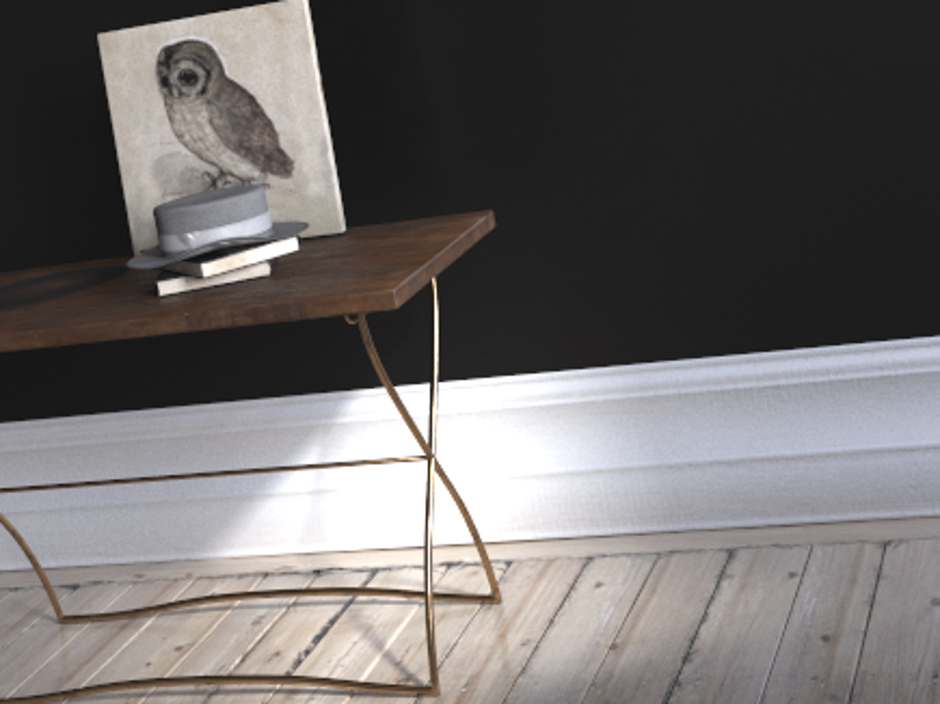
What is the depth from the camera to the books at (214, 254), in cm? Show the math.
Edges: (129, 269), (299, 242)
Real span parallel to the image plane ≈ 30.4 cm
Span in the image = √((299 - 129)² + (269 - 242)²) = 172 px
Focal length ≈ 1920 px
Depth = focal length × real span / span in the image = 1920 × 30.4 / 172 = 339.3 cm
